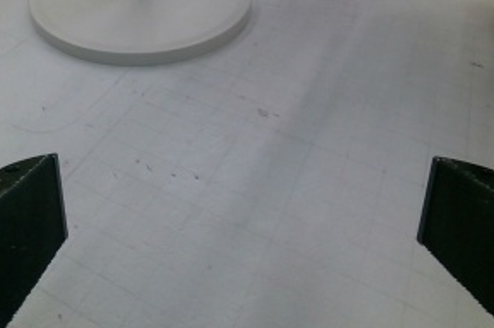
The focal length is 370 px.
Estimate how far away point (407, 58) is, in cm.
31.9
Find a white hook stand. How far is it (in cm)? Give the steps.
Position in the image: (163, 23)
Opposite edges: (29, 5), (250, 5)
Size in the image = 250 - 29 = 221 px
Actual size: about 20.1 cm
Distance = focal length * actual size / size in the image = 370 * 20.1 / 221 = 33.7 cm
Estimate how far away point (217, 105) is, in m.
0.27
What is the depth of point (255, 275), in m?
0.19
